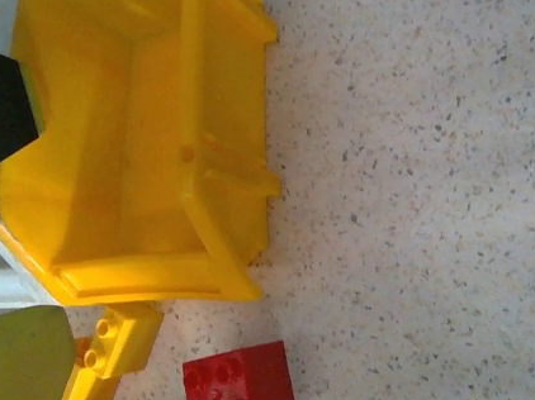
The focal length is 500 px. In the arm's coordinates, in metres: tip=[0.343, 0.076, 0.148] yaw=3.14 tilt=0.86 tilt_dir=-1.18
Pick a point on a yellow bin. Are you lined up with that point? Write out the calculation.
Yellow bin: pixel (136, 200)
Spot straight below the gripper: (447, 314)
Gap right in the image ≈ -0.174 m
Gap up in the image ≈ 0.066 m
Image right, in the arm's axes = (cos(yaw), sin(yaw)) = (cos(3.14), sin(3.14)) = (-1.000, 0.002)
Image up, in the arm's axes = (-sin(yaw), cos(yaw)) = (-0.002, -1.000)
Move = gap right × image right + gap up × image up = -0.174 × (-1.000, 0.002) + 0.066 × (-0.002, -1.000) = (0.174, -0.066) m
Target = tip + move = (0.343, 0.076) + (0.174, -0.066) = (0.517, 0.010) m
Distance to move = √(0.174² + (-0.066)²) = 0.186 m
Lined up (within 0.02 m)? 0.186 ≥ 0.02, so no
